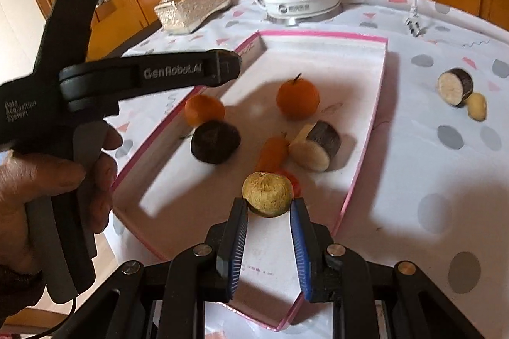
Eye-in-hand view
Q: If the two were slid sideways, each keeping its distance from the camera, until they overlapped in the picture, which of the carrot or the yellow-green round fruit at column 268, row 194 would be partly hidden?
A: The carrot
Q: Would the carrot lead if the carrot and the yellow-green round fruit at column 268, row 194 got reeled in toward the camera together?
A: No
